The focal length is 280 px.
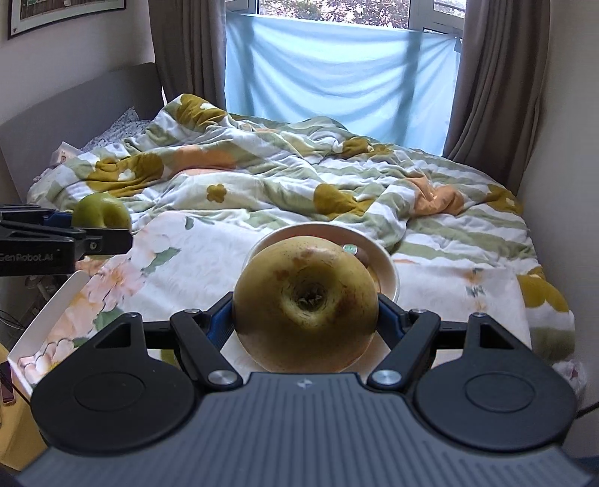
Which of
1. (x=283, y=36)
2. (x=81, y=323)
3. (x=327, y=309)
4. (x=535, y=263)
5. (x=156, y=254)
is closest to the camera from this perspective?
(x=327, y=309)

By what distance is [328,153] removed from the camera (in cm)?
107.9

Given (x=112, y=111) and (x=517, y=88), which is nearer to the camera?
(x=517, y=88)

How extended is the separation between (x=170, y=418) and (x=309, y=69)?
1551 millimetres

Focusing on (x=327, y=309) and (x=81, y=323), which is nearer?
(x=327, y=309)

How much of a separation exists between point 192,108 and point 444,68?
121.5 cm

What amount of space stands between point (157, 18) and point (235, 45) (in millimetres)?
525

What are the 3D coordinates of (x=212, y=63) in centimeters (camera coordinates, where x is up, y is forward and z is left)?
(88.9, 124.2, 48.2)

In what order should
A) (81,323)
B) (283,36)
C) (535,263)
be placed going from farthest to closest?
1. (283,36)
2. (535,263)
3. (81,323)

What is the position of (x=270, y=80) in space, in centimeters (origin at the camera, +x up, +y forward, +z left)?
(84.3, 140.5, 18.0)

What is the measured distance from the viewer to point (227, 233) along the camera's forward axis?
434 millimetres

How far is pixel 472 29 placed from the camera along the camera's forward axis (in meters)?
0.798

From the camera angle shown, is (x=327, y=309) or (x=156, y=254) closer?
(x=327, y=309)

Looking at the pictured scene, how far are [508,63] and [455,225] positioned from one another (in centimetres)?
85.5

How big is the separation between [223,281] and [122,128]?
1.206 meters

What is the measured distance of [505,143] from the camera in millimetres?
1044

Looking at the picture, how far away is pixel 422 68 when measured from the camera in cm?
113.8

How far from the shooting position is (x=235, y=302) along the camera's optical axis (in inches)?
4.44

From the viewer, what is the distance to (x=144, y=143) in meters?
0.972

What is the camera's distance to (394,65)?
1.174 metres

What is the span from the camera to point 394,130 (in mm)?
1378

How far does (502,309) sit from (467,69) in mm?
1137

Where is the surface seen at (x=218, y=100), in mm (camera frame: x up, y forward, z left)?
(719, 1386, 469)
